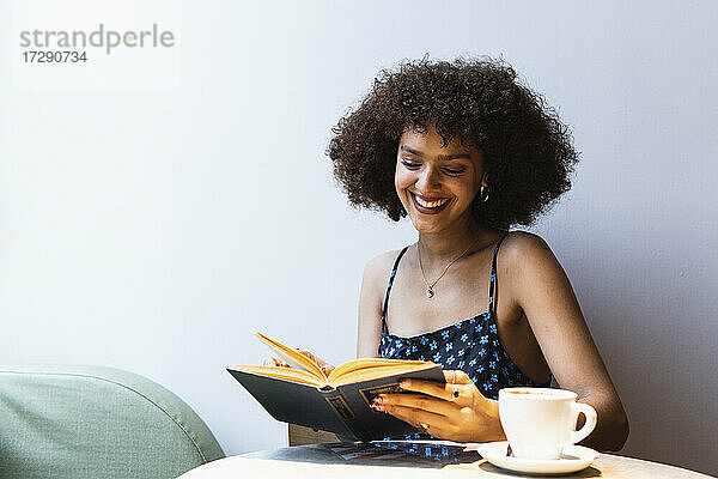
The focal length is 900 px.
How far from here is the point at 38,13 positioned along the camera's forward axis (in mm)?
2014

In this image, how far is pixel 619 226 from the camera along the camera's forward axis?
1718 mm

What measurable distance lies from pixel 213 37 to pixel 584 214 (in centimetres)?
87

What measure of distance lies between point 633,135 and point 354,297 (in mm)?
644

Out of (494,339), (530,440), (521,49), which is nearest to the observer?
(530,440)

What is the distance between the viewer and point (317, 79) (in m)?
1.89

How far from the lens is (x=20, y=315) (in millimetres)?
2016

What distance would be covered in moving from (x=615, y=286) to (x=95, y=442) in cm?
107

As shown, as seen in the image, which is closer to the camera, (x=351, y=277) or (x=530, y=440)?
(x=530, y=440)

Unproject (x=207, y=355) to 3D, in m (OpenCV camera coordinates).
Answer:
(-0.33, 0.25, 1.95)

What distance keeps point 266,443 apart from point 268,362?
571mm

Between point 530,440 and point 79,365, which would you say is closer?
point 530,440

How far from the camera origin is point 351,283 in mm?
1880

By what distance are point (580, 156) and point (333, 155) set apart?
480 mm

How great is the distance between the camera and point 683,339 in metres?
1.69

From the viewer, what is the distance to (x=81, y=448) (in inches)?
70.2

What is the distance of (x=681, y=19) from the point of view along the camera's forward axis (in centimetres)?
168

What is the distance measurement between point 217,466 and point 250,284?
0.84 m

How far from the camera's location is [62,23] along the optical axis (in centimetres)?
201

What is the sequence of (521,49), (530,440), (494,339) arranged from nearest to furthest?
(530,440), (494,339), (521,49)

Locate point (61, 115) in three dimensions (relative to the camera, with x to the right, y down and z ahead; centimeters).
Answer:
(-67, -28, 201)

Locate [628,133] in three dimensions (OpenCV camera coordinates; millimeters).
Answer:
(514, -202, 1706)
